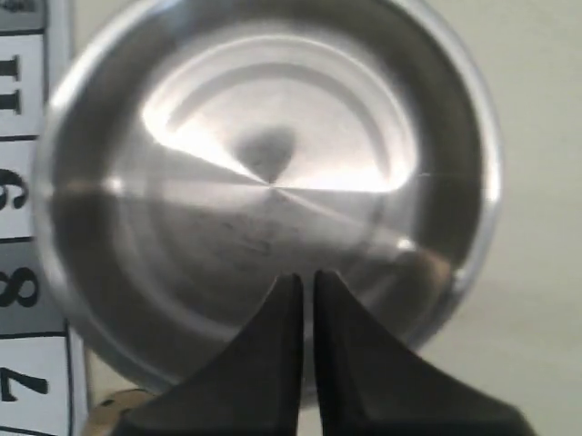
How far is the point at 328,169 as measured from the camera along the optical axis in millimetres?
219

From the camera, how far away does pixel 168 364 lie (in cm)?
18.4

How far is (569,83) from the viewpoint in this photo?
0.748 ft

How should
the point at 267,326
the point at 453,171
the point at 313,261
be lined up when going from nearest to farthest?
the point at 267,326 < the point at 453,171 < the point at 313,261

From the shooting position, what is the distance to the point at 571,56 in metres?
0.227

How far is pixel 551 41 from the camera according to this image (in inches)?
8.88

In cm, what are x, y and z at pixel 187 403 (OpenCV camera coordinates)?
(-1.3, 2.7, 5.9)

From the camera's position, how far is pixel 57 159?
0.166m

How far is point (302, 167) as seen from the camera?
0.715 feet

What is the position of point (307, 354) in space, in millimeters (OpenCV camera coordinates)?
(8, 71, 205)

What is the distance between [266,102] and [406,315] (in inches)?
4.59

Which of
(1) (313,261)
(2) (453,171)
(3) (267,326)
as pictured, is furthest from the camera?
(1) (313,261)

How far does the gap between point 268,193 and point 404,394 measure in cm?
16.2

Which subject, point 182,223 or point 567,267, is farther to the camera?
point 567,267

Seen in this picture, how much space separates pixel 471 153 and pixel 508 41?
0.077 metres

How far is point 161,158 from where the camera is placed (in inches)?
8.26

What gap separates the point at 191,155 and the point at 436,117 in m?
0.114

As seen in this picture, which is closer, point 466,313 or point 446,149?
point 446,149

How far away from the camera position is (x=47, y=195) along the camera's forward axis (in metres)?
0.166

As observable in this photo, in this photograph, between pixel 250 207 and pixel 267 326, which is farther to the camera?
pixel 250 207

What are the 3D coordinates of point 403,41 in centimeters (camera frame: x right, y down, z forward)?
(4.7, -6.6, 18.7)

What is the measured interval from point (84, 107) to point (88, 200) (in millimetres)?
38

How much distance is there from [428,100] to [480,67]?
0.147 feet
